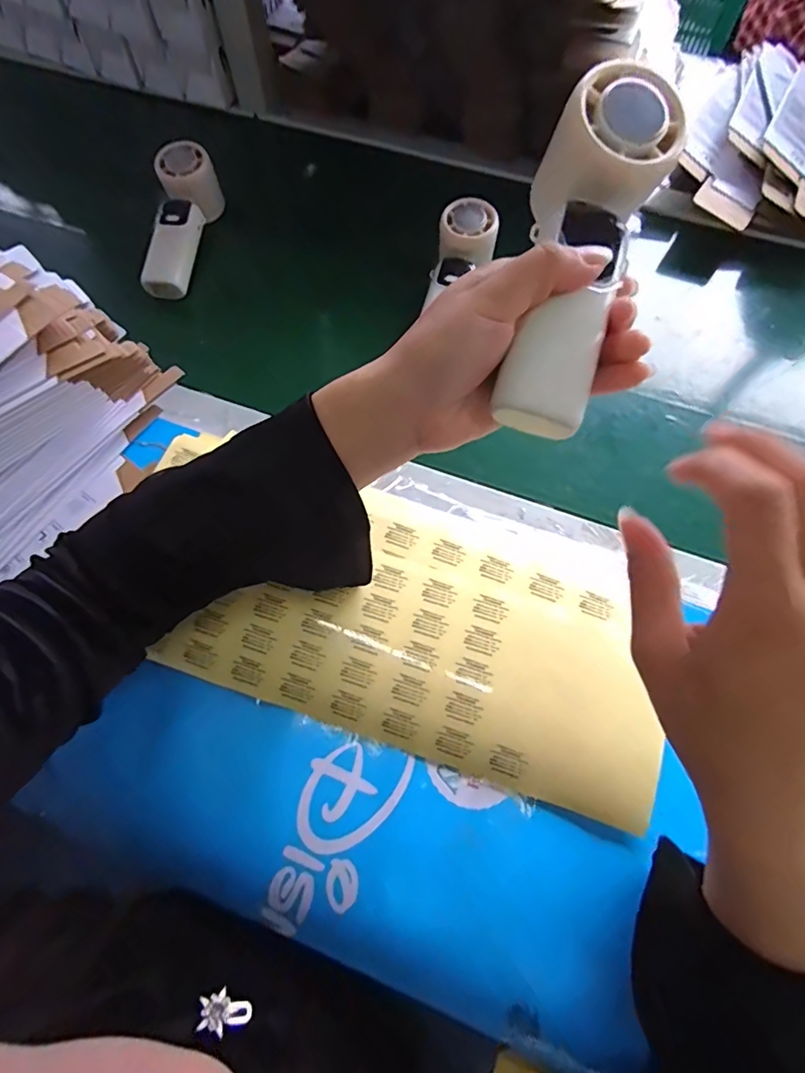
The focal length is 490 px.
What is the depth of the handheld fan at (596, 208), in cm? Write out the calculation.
Edges: (645, 65), (509, 429)
Real size ≈ 18.1 cm
Size in pixels = sqrt((645 - 509)^2 + (429 - 65)^2) = 389 px
Distance from the camera = focal length * real size / size in pixels = 490 * 18.1 / 389 = 22.8 cm
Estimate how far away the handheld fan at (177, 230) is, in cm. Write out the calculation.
Edges: (192, 141), (173, 301)
Real size ≈ 16.5 cm
Size in pixels = sqrt((192 - 173)^2 + (301 - 141)^2) = 161 px
Distance from the camera = focal length * real size / size in pixels = 490 * 16.5 / 161 = 50.2 cm
